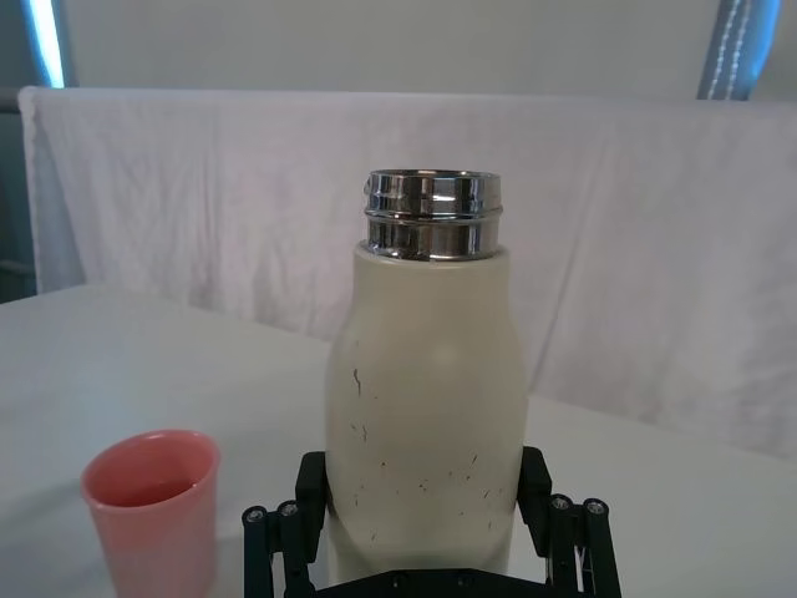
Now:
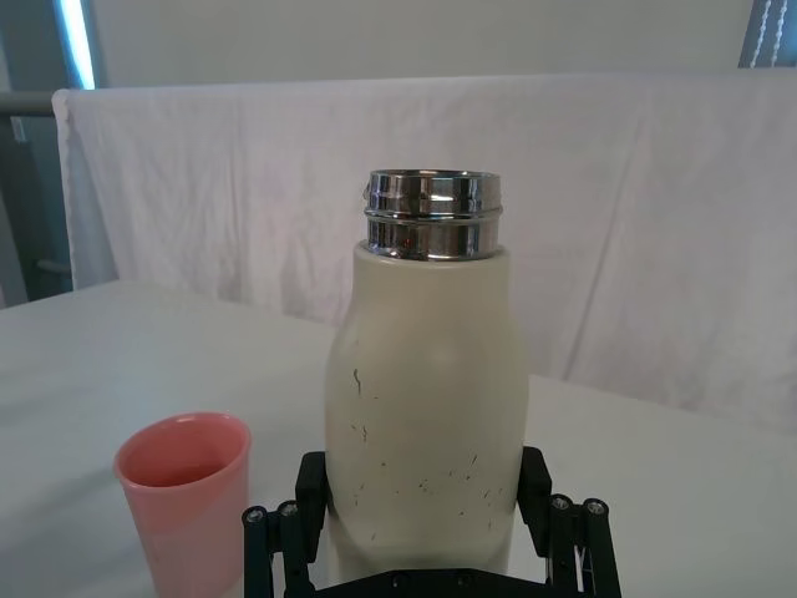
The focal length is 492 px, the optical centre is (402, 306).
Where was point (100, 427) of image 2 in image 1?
[64, 440]
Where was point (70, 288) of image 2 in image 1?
[33, 291]
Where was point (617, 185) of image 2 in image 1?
[583, 205]
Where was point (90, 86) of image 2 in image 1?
[59, 84]
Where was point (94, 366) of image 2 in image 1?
[58, 375]
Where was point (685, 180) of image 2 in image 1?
[648, 202]
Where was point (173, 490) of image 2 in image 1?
[140, 511]
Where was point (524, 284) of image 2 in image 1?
hidden
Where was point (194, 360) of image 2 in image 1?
[164, 370]
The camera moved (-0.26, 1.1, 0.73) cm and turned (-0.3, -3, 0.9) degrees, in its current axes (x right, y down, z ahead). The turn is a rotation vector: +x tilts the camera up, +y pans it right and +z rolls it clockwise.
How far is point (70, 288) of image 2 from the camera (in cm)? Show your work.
In image 1: (33, 291)
Lens distortion: small
Corrected for the turn = (33, 291) rotated by (0.3, 3, -0.9) degrees = (72, 294)
Disparity in y = 294 - 288 = 6 px, too small to triangulate
Estimated depth ≈ 116.7 cm
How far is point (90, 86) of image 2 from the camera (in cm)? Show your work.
In image 1: (59, 84)
Lens distortion: small
Corrected for the turn = (59, 84) rotated by (0.3, 3, -0.9) degrees = (92, 94)
Disparity in y = 94 - 86 = 8 px, too small to triangulate
Estimated depth ≈ 128.5 cm
